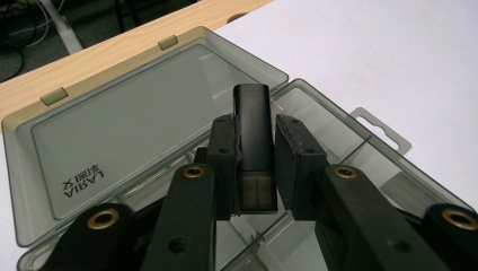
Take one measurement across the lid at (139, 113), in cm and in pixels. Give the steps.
Physical span ≈ 21.1 cm
Opposite edges: (10, 186), (248, 53)
Span in pixels = √((248 − 10)² + (186 − 53)²) = 273 px
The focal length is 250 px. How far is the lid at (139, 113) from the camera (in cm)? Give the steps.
Depth = focal length × physical span ÷ span in pixels = 250 × 21.1 ÷ 273 = 19.3 cm
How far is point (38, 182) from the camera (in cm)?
16.8
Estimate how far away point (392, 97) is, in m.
0.22
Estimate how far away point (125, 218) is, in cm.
6.0
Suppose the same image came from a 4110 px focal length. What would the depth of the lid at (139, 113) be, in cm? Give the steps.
Depth = focal length × physical span ÷ span in pixels = 4110 × 21.1 ÷ 273 = 317.7 cm
